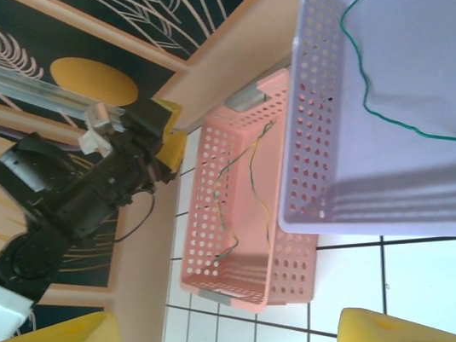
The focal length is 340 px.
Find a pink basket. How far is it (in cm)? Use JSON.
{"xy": [273, 276], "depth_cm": 37.3}
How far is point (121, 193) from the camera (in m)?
0.389
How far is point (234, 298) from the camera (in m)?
0.410
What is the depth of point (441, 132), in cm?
32.0
